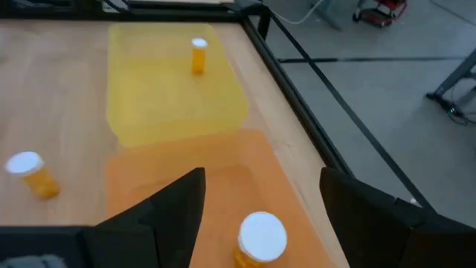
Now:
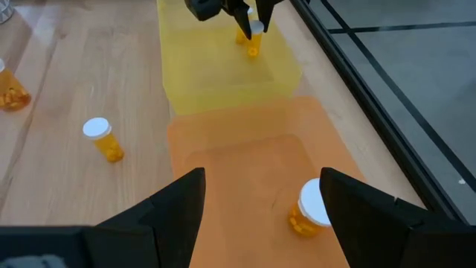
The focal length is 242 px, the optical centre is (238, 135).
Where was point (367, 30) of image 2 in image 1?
[326, 61]
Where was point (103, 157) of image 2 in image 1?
[33, 195]
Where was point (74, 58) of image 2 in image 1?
[13, 85]
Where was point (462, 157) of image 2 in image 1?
[412, 177]
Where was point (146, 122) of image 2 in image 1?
[89, 154]
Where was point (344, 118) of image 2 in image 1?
[293, 148]
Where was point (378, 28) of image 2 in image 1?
[336, 59]
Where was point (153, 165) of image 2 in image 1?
[92, 202]
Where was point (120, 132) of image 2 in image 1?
[58, 166]
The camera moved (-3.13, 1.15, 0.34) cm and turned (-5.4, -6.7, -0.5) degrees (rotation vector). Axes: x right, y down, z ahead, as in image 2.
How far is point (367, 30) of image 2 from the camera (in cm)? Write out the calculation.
Match in image 1: (326, 61)
Lens distortion: small
With the camera's turn undone = (326, 61) rotated by (5.4, 6.7, 0.5) degrees = (364, 31)
Shift in x = 364 - 367 = -3 px, too small to triangulate
Depth by eye ≈ 208.2 cm
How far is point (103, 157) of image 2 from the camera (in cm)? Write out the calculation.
Match in image 1: (33, 195)
Lens distortion: small
With the camera's turn undone = (33, 195) rotated by (5.4, 6.7, 0.5) degrees = (80, 166)
Shift in x = 80 - 103 = -23 px
Pixels from centre = 80 - 238 = -158 px
Depth = (focal length * move right - pixels from centre * move ahead) / shift = (242 * (-3.13) - (-158) * 0.34) / (-23) = (-757.46 - (-53.72)) / (-23) = -703.74 / (-23) = 30.6 cm
